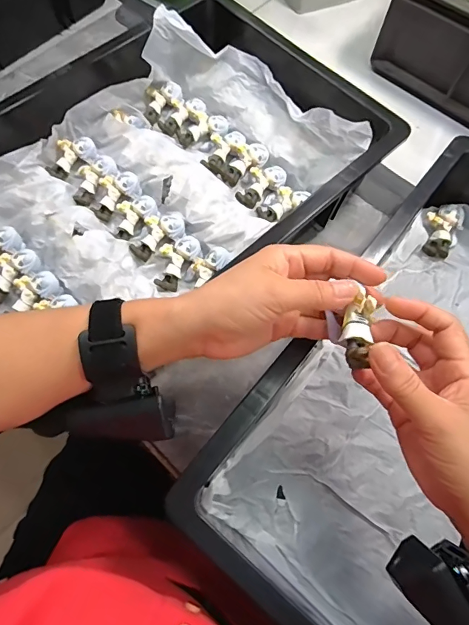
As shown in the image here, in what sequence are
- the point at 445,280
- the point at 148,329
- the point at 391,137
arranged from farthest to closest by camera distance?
1. the point at 445,280
2. the point at 391,137
3. the point at 148,329

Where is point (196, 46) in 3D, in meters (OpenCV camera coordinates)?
(-0.046, -0.316, 0.473)

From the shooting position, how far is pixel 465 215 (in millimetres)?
455

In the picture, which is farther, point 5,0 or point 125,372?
point 5,0

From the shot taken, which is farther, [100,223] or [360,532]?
[100,223]

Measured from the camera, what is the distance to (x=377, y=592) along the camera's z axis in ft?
1.13

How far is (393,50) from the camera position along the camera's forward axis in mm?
524

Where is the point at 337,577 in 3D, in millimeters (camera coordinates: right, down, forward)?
(84, 218, 347)

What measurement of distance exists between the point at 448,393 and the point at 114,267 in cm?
30.6

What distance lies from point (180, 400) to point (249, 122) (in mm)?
333

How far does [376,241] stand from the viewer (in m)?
0.37

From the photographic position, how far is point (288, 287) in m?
0.25

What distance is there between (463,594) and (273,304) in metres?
0.20

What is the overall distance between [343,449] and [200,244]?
0.25 meters

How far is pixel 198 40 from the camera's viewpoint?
0.47 m

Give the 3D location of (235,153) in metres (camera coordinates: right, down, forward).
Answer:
(0.000, -0.190, 0.482)

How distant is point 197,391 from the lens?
1.329 ft

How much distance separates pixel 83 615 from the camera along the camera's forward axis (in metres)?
0.23

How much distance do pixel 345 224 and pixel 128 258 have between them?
0.25m

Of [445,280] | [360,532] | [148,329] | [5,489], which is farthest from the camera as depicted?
[5,489]

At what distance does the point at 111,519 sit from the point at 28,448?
1.965 feet

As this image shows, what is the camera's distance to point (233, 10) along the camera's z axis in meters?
0.49
